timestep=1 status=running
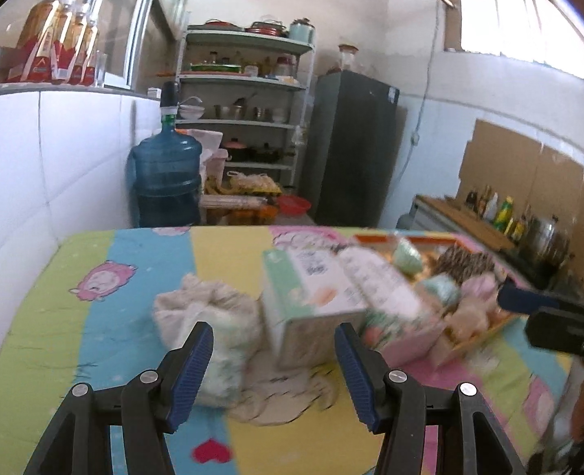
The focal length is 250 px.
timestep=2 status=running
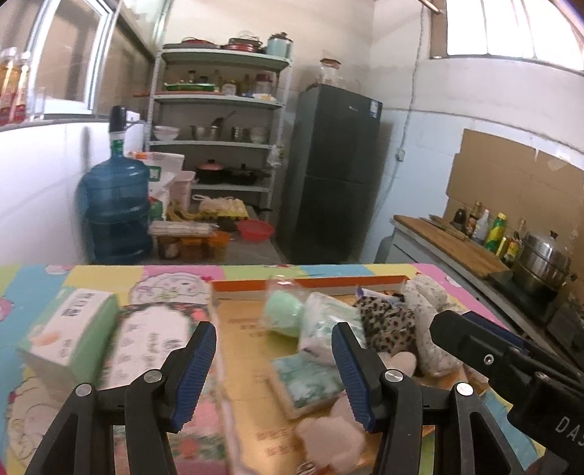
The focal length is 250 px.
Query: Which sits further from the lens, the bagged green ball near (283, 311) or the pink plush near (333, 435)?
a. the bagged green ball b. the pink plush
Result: a. the bagged green ball
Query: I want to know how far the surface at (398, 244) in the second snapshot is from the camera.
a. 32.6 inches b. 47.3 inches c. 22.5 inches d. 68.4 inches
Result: b. 47.3 inches
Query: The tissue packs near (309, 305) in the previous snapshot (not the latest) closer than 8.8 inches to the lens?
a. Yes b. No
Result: a. Yes
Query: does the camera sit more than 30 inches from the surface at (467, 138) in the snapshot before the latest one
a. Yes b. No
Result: a. Yes
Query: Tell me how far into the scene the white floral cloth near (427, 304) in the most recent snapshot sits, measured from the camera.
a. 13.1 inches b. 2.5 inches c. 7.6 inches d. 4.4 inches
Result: c. 7.6 inches
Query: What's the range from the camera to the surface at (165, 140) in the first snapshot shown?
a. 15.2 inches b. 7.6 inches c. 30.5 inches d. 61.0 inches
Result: c. 30.5 inches
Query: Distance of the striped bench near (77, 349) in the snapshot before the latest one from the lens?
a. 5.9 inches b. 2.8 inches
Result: a. 5.9 inches
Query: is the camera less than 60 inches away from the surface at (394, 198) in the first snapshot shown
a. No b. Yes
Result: a. No
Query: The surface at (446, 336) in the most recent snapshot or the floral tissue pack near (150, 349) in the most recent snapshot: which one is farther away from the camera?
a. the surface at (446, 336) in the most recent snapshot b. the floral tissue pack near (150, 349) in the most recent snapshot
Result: b. the floral tissue pack near (150, 349) in the most recent snapshot
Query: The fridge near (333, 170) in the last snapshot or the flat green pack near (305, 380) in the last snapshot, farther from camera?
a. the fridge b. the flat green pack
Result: a. the fridge
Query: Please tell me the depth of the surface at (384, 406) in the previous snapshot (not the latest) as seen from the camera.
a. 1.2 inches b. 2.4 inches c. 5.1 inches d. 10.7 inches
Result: b. 2.4 inches
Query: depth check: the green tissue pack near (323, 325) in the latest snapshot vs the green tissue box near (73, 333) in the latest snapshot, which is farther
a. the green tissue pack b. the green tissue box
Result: a. the green tissue pack
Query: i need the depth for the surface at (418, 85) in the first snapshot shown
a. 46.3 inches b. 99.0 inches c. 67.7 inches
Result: c. 67.7 inches
